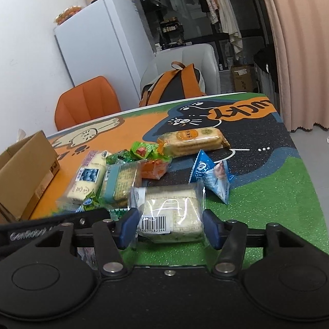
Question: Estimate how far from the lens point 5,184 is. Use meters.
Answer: approximately 0.229 m

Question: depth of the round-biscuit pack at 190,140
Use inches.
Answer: approximately 10.5 in

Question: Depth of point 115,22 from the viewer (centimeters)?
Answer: approximately 93.5 cm

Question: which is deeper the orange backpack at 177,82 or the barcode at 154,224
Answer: the orange backpack

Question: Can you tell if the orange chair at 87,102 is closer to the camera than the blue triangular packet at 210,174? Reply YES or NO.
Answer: NO

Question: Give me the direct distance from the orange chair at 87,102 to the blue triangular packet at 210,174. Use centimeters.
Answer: approximately 122.9 cm

